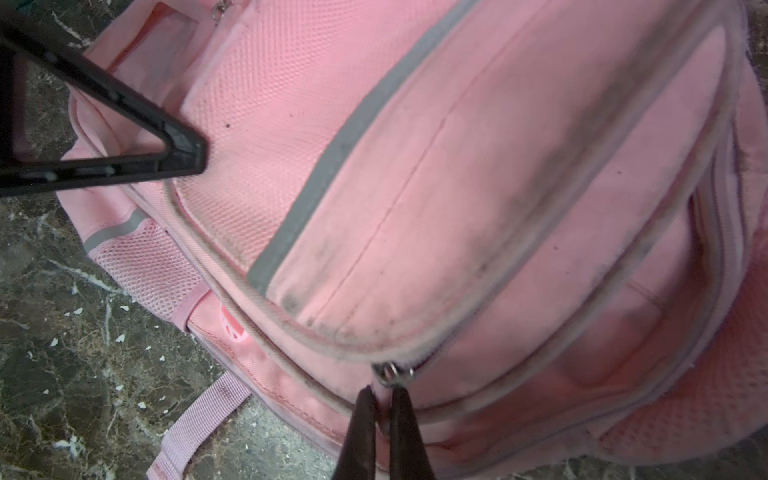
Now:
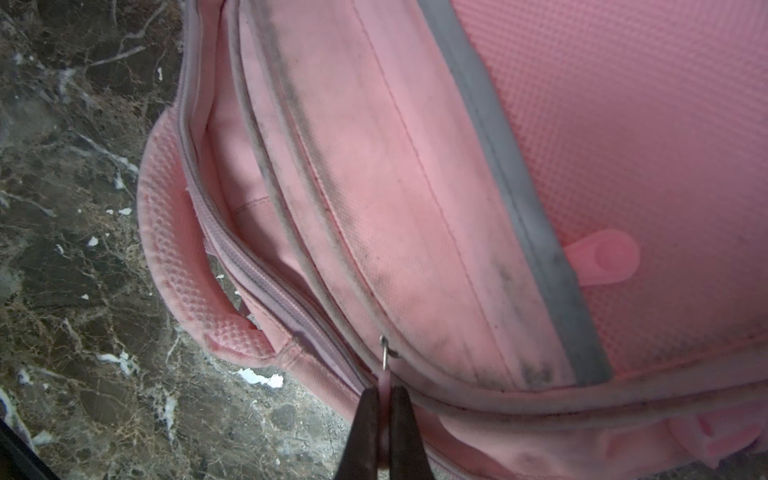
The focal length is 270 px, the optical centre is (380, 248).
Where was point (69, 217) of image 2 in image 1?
[38, 326]
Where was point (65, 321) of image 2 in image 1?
[30, 417]
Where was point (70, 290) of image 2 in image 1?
[35, 389]
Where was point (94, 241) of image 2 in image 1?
[55, 342]
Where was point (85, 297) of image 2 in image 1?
[46, 391]
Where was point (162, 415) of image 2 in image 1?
out of view
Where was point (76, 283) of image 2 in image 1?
[40, 381]
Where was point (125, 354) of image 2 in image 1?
[74, 437]
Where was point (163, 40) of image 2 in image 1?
hidden
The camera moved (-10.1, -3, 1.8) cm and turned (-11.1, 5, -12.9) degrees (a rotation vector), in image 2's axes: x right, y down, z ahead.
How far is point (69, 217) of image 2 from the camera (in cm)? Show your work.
Same point in image 1: (38, 326)
Lens distortion: small
Corrected for the turn = (38, 326) rotated by (11.1, -5, 12.9) degrees = (-31, 189)
Disparity in x = -31 - 69 = -100 px
Pixels from centre = -31 - 380 = -411 px
Depth = (focal length * move right - pixels from centre * move ahead) / disparity = (270 * (-10.1) - (-411) * 1.8) / (-100) = (-2727 - (-739.8)) / (-100) = -1987.2 / (-100) = 19.9 cm
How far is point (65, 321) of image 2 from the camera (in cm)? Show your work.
Same point in image 1: (30, 417)
Lens distortion: small, but non-square pixels can throw off triangulation
Depth ≈ 19.1 cm
